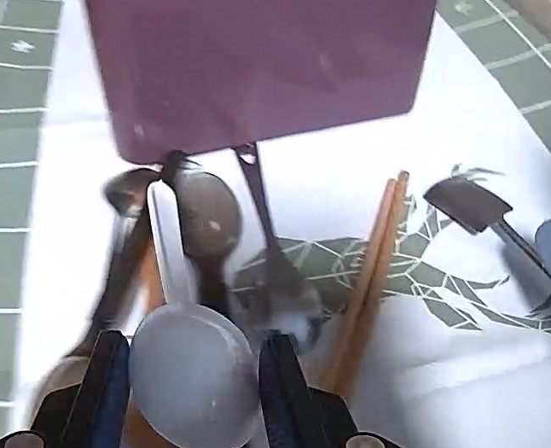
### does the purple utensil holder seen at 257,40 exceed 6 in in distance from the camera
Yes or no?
Yes.

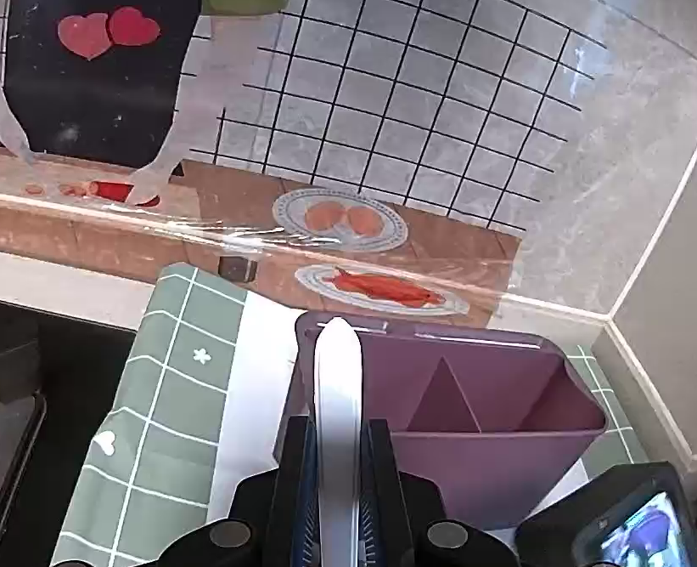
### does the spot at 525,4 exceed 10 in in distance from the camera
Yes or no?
Yes.

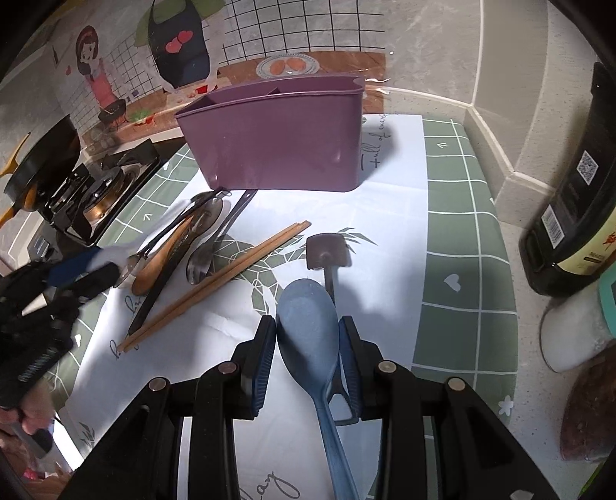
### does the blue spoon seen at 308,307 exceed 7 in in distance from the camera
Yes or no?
No.

